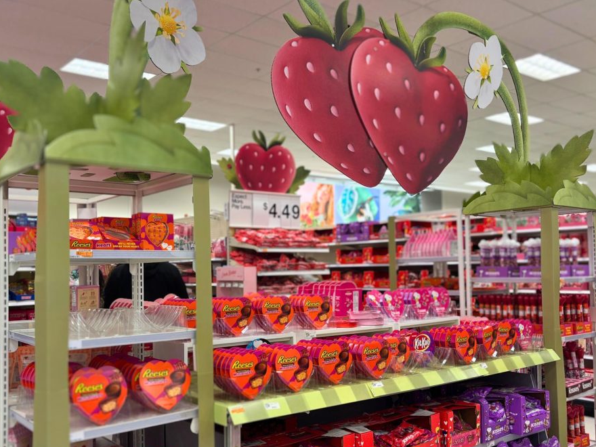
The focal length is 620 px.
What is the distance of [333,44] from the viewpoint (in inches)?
160

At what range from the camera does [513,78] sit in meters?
5.00

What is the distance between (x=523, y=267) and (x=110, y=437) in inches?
127

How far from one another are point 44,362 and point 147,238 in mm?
710

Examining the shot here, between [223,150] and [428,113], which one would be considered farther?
[223,150]

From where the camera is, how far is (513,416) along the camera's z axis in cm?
381

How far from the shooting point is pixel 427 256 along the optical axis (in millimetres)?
6407

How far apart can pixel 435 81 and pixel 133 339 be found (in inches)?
121

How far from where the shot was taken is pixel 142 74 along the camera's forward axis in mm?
2487

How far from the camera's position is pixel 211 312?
2542mm

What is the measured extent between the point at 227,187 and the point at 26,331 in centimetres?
1051

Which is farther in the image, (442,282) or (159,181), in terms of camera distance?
(442,282)

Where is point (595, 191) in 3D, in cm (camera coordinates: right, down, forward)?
(932, -100, 1983)

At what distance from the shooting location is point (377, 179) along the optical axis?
4.32m

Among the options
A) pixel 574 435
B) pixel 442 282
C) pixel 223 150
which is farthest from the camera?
pixel 223 150

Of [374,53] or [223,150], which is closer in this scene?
[374,53]

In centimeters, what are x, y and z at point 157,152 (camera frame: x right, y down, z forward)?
(-56, -28, 244)

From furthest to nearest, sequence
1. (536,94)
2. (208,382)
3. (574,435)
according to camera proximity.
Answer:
(536,94) > (574,435) > (208,382)

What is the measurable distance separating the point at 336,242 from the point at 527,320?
407cm

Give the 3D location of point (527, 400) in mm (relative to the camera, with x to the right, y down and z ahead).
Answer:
(1470, 1135, 3971)

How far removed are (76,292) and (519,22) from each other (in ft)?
17.5

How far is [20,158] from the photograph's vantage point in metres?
2.37

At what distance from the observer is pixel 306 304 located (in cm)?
352
